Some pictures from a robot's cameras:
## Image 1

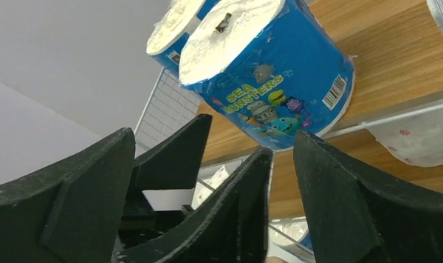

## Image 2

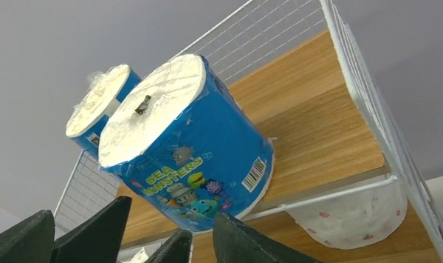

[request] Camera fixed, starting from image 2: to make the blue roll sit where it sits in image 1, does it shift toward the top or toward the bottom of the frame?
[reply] Toward the top
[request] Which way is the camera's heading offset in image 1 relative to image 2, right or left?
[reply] Left
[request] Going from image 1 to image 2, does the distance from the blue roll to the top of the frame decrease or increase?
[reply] Increase
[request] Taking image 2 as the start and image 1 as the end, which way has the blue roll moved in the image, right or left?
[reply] Right
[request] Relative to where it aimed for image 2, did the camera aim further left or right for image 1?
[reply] Left
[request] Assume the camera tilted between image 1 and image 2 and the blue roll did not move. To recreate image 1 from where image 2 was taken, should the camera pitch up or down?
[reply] Down
